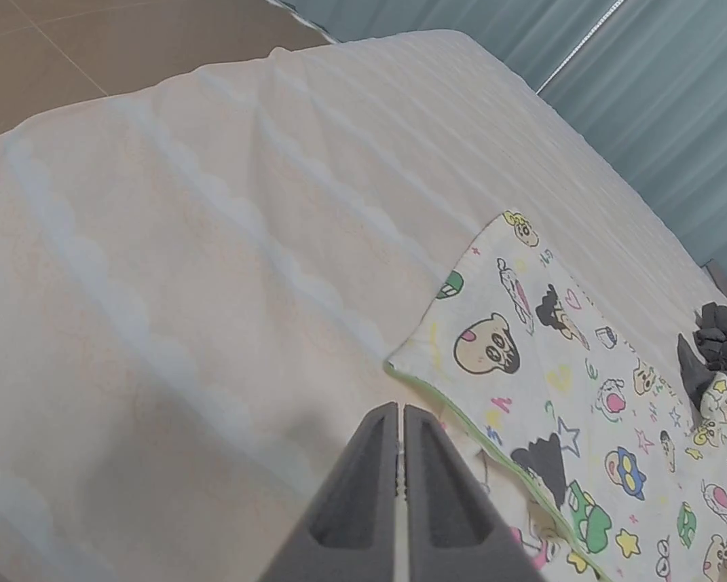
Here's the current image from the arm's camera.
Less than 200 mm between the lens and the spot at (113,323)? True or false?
True.
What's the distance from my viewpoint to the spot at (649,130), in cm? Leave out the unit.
101.5
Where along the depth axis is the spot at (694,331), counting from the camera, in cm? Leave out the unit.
50.4
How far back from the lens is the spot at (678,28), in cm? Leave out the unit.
72.3
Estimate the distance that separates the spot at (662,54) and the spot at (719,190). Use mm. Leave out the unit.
679
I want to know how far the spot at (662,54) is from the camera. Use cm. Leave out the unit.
81.4
